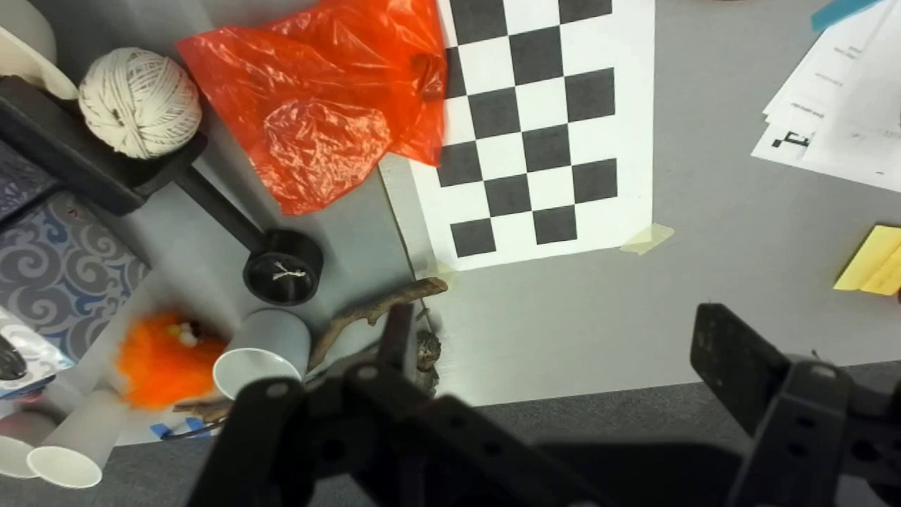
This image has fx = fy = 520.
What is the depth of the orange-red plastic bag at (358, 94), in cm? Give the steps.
True size ≈ 18.0 cm
Edges: (230, 130), (446, 70)
Apparent size = √((446 − 230)² + (130 − 70)²) = 224 px
Distance = focal length × true size ÷ apparent size = 520 × 18.0 ÷ 224 = 41.8 cm
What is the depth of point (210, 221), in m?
0.496
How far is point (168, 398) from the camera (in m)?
0.529
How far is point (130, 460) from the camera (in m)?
1.893
